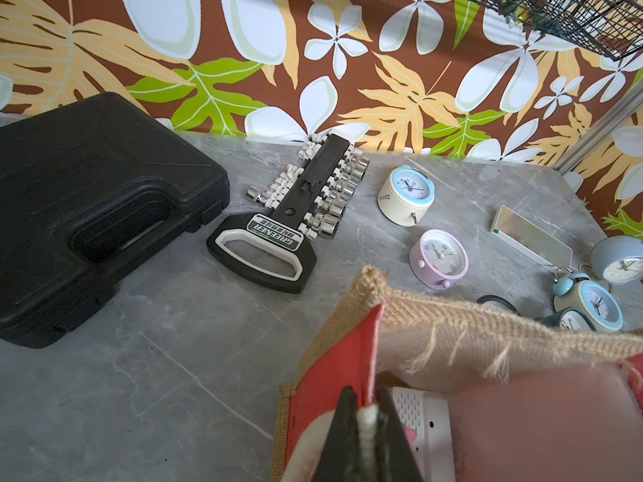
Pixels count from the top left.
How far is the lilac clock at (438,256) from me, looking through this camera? 17.1 inches.
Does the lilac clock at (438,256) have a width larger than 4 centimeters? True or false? True.
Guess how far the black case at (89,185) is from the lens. 10.8 inches.
